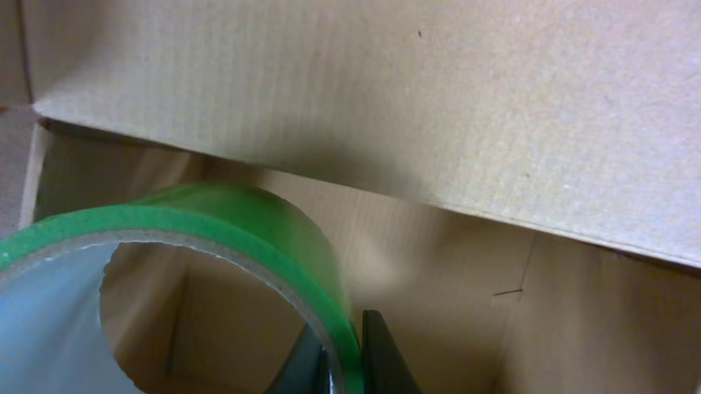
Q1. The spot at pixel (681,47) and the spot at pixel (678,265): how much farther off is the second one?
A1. 0.027 m

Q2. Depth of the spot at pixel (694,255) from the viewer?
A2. 0.086 m

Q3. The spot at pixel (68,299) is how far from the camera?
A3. 0.100 m

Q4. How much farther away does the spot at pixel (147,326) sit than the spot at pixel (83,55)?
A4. 0.082 m

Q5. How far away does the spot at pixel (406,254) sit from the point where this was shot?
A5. 0.192 m

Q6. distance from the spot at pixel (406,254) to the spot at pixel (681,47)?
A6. 0.139 m

